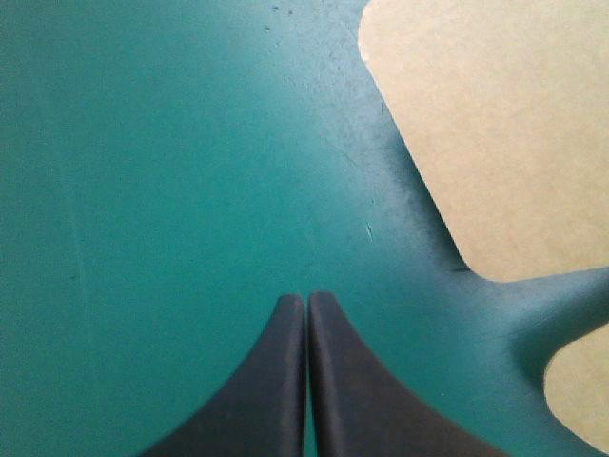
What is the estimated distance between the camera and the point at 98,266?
0.31 metres

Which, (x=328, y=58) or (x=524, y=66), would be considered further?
(x=328, y=58)

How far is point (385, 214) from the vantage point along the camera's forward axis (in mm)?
260

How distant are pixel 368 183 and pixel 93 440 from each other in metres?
0.23

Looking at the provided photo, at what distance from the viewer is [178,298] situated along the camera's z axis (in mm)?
289

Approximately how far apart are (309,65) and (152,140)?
11.2 cm

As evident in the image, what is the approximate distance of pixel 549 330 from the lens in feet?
0.77

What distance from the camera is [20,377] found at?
31.4 cm

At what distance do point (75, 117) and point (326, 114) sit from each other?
0.18 metres

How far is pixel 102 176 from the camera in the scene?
12.32 inches

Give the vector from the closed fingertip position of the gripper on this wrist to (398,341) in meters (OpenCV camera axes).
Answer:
(0.050, 0.041, 0.132)

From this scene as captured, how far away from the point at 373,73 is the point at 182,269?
6.42 inches

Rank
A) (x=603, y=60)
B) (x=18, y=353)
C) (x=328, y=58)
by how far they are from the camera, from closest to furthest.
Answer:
(x=603, y=60), (x=328, y=58), (x=18, y=353)

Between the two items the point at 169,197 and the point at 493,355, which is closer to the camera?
the point at 493,355

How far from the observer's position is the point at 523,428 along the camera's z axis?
232 mm

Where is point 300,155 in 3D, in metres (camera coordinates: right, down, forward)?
(0.000, -0.029, 0.277)

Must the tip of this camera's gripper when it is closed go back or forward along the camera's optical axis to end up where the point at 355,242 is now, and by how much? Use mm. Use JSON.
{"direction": "forward", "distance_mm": 143}

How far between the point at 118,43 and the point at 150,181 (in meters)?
0.10

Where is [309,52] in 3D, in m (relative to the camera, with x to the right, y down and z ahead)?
(0.006, -0.091, 0.283)

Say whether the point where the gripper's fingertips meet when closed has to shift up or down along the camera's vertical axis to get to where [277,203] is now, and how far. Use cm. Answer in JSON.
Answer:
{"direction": "up", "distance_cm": 3.3}

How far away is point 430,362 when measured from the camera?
9.71 inches

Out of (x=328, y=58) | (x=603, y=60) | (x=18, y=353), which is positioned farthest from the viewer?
(x=18, y=353)

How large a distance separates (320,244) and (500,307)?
0.324 feet

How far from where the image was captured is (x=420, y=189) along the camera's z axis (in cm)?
25.7

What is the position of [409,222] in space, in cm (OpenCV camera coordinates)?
(5.9, 0.9, 25.6)

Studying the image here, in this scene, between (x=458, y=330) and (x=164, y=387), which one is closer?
(x=458, y=330)

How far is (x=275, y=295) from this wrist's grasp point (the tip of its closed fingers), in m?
0.15
